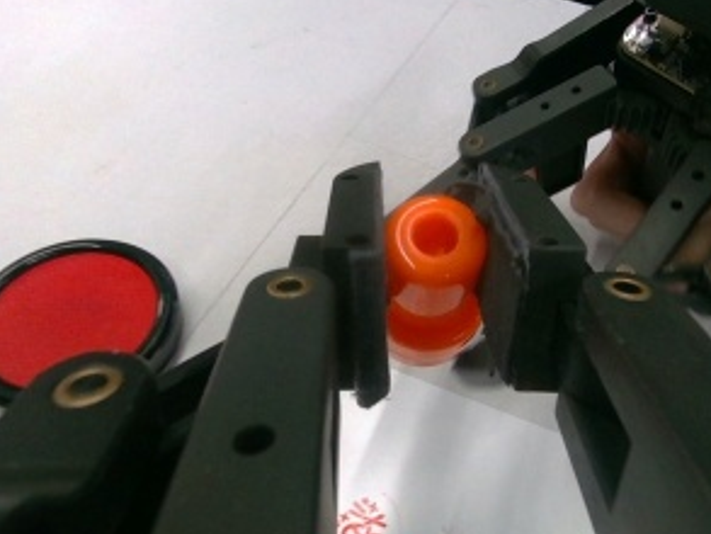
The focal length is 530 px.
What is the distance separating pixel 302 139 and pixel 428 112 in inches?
3.00

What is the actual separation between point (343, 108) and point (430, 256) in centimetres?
21.1

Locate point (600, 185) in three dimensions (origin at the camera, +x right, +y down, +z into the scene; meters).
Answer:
(0.096, -0.032, 0.200)

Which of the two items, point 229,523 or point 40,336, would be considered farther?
point 40,336

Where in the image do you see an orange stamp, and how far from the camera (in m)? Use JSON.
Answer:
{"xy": [435, 280], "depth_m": 0.098}

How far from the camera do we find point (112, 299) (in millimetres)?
194

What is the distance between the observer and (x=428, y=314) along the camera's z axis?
104 millimetres

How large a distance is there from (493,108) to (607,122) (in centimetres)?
3.7

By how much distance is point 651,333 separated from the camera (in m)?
0.063

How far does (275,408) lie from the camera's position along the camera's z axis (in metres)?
0.056

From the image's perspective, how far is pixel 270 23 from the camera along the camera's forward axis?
1.117 feet

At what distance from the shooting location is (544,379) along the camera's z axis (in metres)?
0.086

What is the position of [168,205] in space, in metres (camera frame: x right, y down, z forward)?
(-0.082, -0.027, 0.239)

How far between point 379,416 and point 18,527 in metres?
0.154

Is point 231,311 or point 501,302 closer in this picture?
point 501,302

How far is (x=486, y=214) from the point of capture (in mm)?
101

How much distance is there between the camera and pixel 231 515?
0.145 feet

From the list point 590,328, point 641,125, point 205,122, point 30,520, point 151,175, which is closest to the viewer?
point 30,520
